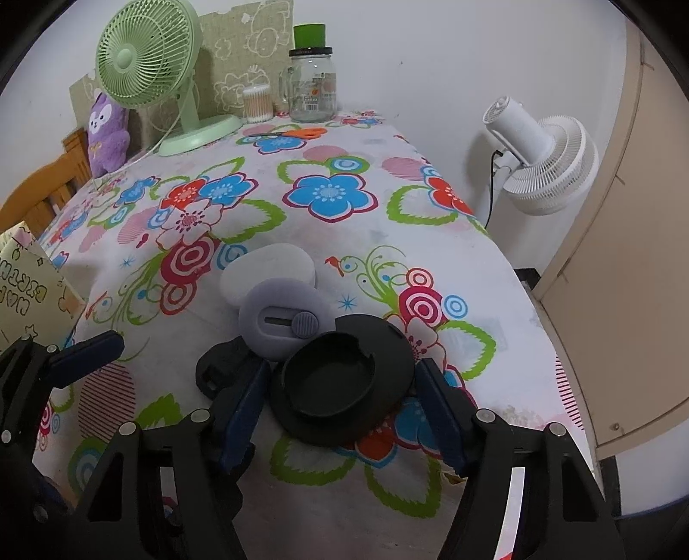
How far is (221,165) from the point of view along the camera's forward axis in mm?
282

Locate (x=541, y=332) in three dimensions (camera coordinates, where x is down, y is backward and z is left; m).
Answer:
(0.024, -0.134, -0.128)

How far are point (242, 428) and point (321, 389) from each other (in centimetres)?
3.9

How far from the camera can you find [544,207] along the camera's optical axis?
41.8cm

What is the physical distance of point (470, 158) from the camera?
60.1 cm

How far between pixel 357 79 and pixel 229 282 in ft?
1.816

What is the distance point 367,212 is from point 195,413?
0.182 meters

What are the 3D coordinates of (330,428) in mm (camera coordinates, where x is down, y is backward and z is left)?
(55, -99, 5)

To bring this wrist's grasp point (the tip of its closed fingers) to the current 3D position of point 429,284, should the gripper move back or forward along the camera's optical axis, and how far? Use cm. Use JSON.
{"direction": "forward", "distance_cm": 2.8}

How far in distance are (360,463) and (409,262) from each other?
0.124 m

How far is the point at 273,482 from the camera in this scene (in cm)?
9.0

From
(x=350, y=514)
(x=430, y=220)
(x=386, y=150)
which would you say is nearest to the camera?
(x=350, y=514)

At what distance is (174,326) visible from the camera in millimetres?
138

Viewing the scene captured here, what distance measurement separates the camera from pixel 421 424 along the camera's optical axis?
0.107m

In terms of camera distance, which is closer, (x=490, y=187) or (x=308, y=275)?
(x=308, y=275)

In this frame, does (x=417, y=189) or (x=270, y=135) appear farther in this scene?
(x=270, y=135)

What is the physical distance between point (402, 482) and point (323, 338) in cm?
7.4

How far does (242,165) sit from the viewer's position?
275 millimetres

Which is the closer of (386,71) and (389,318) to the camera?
(389,318)

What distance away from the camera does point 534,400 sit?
0.353ft

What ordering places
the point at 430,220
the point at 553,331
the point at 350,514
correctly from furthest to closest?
the point at 553,331 → the point at 430,220 → the point at 350,514

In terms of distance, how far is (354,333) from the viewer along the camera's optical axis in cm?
13.0

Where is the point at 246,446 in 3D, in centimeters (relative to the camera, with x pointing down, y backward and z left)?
(5.5, -8.0, 3.5)

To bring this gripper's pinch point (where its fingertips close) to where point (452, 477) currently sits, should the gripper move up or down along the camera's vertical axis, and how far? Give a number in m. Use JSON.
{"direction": "down", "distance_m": 0.044}

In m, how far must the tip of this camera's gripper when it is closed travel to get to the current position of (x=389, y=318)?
0.037

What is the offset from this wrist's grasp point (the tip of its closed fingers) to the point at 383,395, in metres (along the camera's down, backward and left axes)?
(0.007, 0.020, -0.017)

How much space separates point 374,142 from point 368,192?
0.145 m
